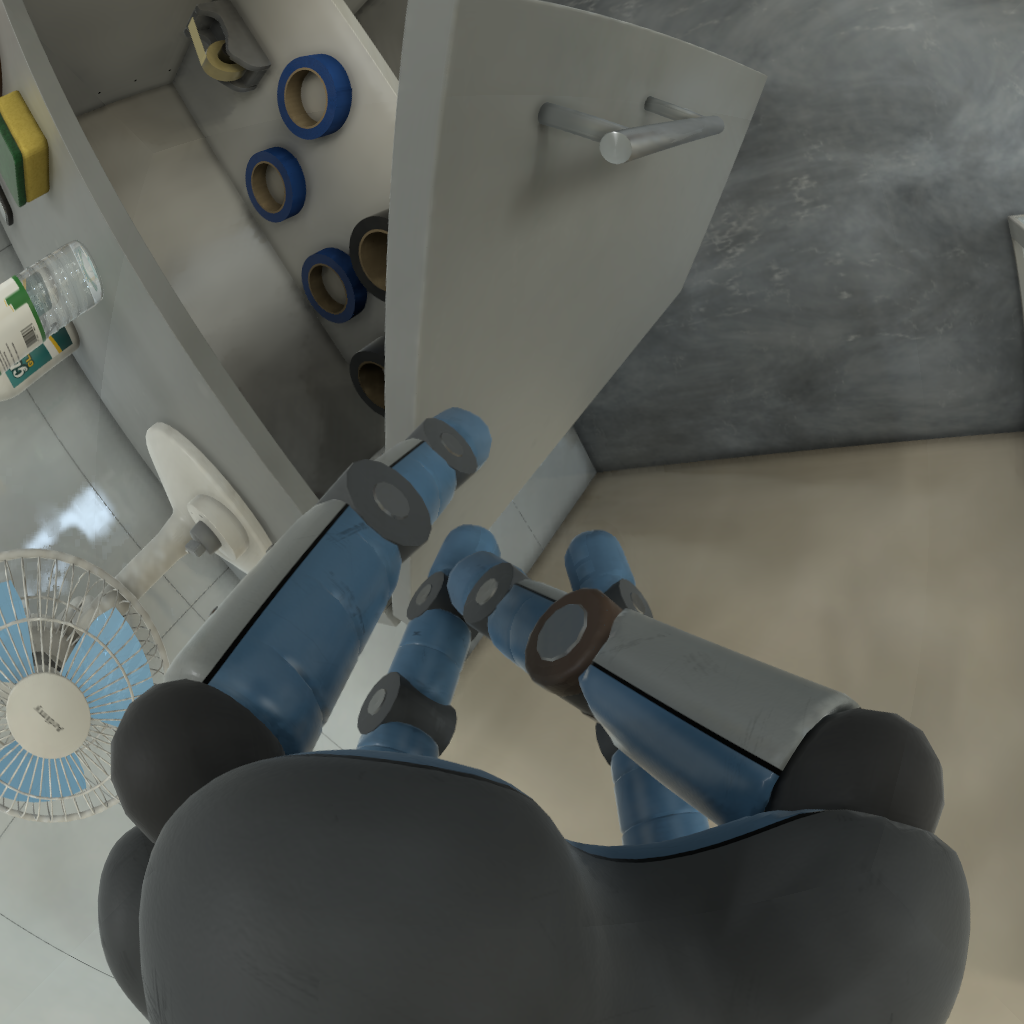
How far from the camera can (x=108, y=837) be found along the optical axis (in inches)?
19.39

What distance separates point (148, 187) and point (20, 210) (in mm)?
262

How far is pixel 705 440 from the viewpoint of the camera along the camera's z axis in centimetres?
108.7

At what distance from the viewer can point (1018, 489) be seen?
574 mm

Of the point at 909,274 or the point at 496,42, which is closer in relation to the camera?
the point at 496,42

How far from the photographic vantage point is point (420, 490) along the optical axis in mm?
113

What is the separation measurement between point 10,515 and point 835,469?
1309 mm

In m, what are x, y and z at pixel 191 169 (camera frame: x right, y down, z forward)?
(-0.497, -0.531, 0.598)

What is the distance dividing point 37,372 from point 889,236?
117.2 cm

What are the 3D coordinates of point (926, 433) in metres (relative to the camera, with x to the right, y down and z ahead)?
(0.775, -0.147, 0.774)

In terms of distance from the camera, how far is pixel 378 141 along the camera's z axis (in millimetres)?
497

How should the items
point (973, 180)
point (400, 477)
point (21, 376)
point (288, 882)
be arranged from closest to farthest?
point (288, 882), point (400, 477), point (21, 376), point (973, 180)

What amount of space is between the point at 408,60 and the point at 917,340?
935 mm

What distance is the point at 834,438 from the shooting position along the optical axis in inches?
35.60

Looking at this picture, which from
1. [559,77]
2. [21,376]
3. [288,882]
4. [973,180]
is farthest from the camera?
[973,180]

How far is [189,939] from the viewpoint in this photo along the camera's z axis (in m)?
0.02

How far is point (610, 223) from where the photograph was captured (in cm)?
30.4

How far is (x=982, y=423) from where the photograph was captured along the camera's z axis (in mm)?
687

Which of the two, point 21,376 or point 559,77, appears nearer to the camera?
point 559,77

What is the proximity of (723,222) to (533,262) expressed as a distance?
726mm

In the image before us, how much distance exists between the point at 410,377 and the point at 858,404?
939 millimetres

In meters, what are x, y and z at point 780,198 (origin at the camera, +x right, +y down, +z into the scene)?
(0.432, -0.504, 0.675)

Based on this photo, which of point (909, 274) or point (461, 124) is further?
point (909, 274)
